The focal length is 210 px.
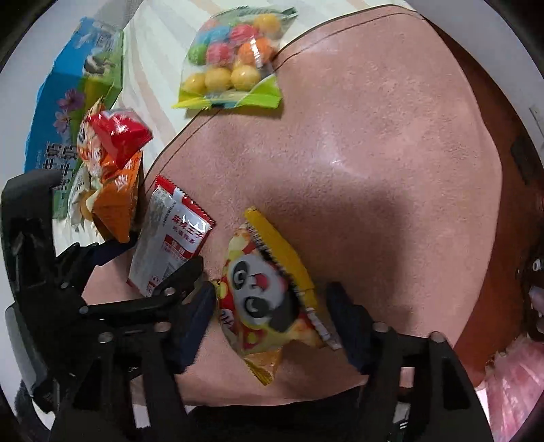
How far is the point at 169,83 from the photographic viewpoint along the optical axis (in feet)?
0.467
